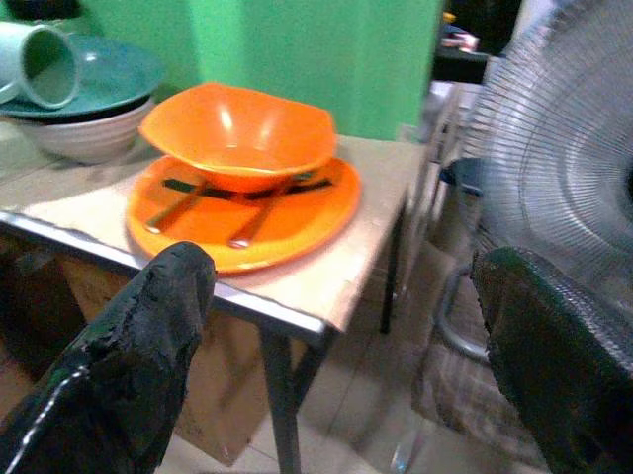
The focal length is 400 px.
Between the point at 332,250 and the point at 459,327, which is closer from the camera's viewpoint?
the point at 332,250

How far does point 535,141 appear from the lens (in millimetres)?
464

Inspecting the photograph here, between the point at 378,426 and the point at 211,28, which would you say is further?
the point at 378,426

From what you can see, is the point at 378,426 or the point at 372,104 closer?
the point at 372,104

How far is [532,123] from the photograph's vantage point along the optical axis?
0.462 meters

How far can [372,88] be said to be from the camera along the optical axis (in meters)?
0.502

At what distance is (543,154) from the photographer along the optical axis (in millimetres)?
462

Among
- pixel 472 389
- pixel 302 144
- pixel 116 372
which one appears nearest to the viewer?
pixel 116 372

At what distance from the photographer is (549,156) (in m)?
0.459

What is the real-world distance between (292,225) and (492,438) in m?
0.475

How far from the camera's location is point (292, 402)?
45.2 cm

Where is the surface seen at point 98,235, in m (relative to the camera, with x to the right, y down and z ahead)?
(-0.192, 0.003, 0.351)

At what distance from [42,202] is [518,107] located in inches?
21.00

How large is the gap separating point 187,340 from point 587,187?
49.3cm

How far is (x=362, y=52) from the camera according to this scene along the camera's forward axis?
0.484m

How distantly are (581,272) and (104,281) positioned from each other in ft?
2.190

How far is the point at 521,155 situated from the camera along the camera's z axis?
0.478m

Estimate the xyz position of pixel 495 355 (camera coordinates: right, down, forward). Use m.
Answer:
(0.040, 0.028, 0.088)

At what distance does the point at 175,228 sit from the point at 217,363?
36.6 cm

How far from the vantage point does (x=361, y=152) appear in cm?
50.0

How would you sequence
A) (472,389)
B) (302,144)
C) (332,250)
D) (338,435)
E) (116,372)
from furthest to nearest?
(338,435) > (472,389) > (302,144) > (332,250) > (116,372)

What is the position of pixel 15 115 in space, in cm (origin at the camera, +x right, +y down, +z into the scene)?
(-29.1, -11.3, 38.5)

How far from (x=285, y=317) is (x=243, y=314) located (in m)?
0.034
